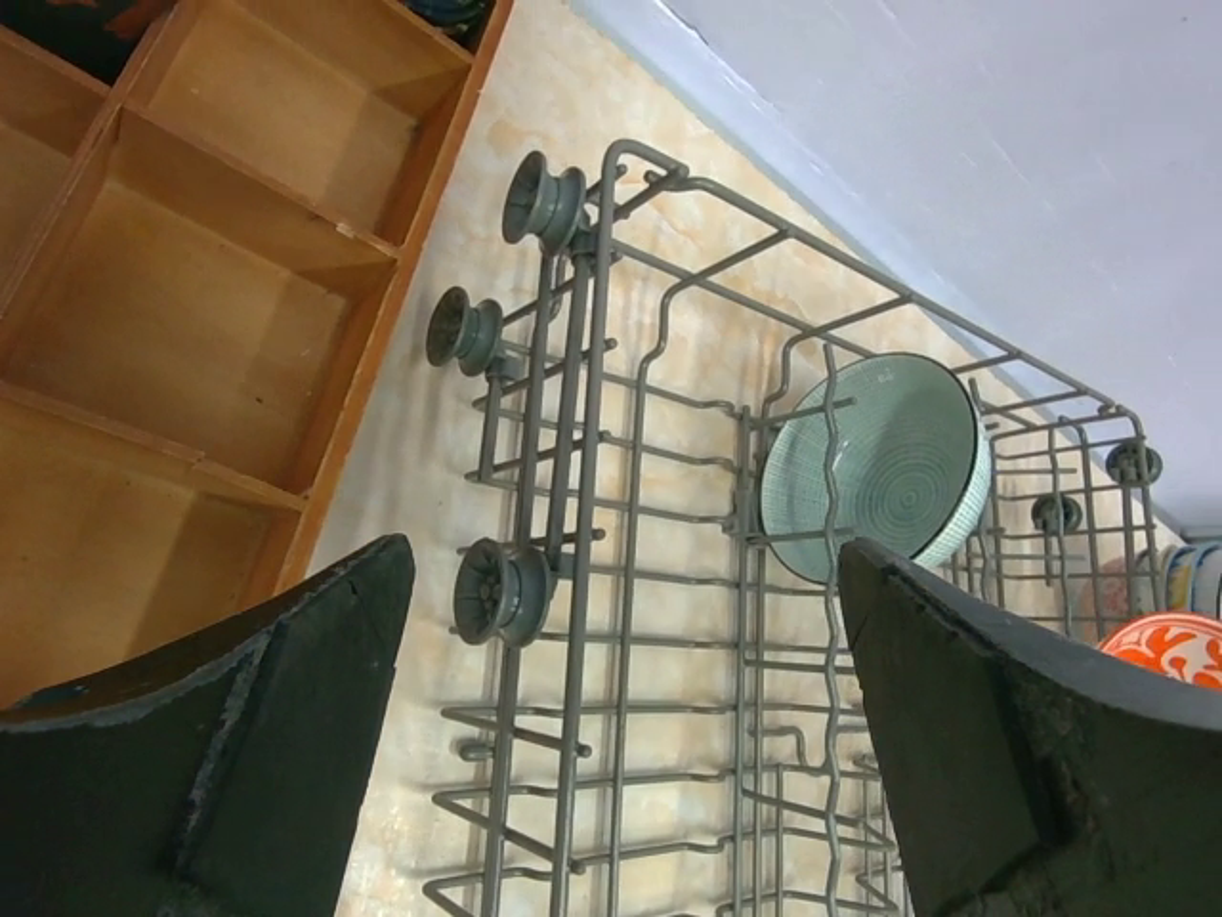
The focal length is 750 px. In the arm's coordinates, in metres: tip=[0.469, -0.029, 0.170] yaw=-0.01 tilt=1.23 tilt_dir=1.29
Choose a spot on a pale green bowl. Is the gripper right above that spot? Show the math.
Pale green bowl: pixel (909, 463)
Going straight down, the gripper lands at: (467, 585)
Gap right in the picture ≈ 0.216 m
Gap up in the picture ≈ 0.069 m
Picture right, in the arm's axes = (cos(yaw), sin(yaw)) = (cos(-0.01), sin(-0.01)) = (1.000, -0.010)
Picture up, in the arm's axes = (-sin(yaw), cos(yaw)) = (0.010, 1.000)
Move = gap right · picture right + gap up · picture up = 0.216 · (1.000, -0.010) + 0.069 · (0.010, 1.000) = (0.217, 0.067) m
New position = tip + move = (0.469, -0.029) + (0.217, 0.067) = (0.686, 0.038) m
Length of the move = √(0.217² + 0.067²) = 0.227 m
Lined up (within 0.02 m)? 0.227 ≥ 0.02, so no
